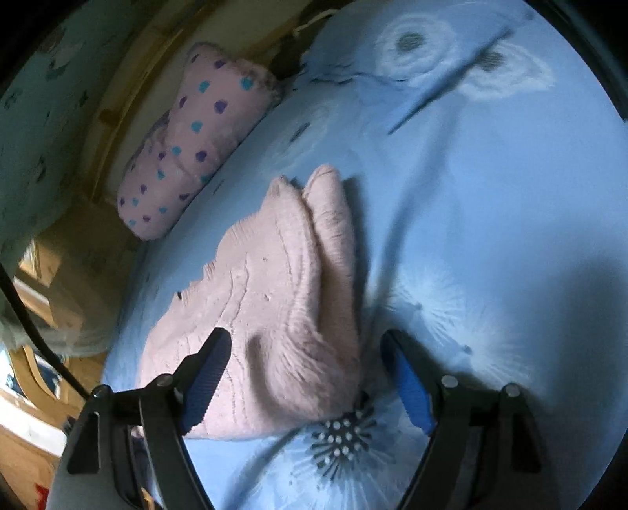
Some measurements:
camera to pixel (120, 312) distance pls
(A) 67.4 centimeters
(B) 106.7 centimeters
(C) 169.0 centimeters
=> (B)
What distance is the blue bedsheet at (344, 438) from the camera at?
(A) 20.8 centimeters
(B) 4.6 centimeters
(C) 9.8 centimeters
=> (C)
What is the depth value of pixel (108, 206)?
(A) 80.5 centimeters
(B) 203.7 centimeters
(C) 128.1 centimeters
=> (C)
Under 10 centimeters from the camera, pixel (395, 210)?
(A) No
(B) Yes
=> (A)
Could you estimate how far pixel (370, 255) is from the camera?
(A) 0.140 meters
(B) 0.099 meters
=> (A)
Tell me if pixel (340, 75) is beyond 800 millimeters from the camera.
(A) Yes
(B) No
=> (B)
